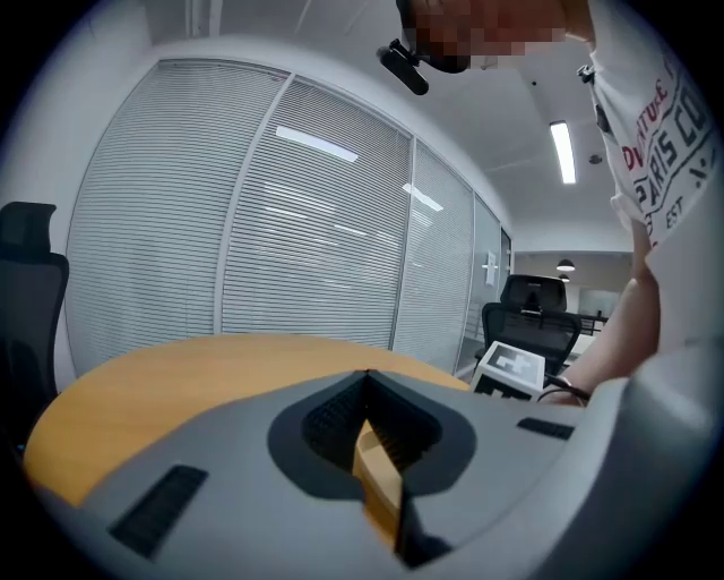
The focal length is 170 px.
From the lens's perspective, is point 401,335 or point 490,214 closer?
point 401,335

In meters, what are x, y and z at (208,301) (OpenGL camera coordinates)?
(-0.663, -0.056, -0.589)

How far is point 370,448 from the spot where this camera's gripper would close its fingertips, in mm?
256

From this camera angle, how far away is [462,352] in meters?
1.714

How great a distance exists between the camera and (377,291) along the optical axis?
3.406ft

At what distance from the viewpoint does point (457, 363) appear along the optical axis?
169.3cm

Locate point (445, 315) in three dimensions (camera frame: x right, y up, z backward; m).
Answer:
(0.739, -0.239, -1.437)

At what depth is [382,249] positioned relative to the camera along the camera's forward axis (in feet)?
3.366

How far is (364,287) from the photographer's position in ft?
3.238

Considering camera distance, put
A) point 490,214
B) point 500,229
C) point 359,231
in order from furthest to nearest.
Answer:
point 500,229 > point 490,214 > point 359,231

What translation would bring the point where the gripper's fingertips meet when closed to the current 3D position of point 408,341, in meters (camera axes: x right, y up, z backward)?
(0.337, -0.340, -1.113)

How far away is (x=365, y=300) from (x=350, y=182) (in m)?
0.682

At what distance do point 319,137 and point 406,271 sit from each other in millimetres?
968

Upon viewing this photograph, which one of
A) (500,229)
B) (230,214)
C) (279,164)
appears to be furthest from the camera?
(500,229)

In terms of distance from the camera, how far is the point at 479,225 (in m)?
1.671

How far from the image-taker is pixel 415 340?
1.262m

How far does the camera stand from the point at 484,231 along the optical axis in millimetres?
1767

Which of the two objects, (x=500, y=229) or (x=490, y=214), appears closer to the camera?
(x=490, y=214)

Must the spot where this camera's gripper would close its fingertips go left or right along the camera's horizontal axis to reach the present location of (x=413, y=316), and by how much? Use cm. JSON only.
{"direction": "right", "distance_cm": 36.4}

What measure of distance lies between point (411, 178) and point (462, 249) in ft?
2.780

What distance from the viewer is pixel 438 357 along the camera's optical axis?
57.72 inches

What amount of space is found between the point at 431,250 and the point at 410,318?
0.549 m

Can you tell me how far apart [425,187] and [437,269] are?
25.77 inches

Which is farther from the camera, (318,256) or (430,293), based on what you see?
(430,293)

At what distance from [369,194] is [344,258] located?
16.59 inches

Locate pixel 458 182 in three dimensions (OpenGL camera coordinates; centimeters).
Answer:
(96.1, 106.2, -141.9)

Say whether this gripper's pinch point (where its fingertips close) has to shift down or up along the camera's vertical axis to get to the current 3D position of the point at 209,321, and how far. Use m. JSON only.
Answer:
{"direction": "down", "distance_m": 0.088}
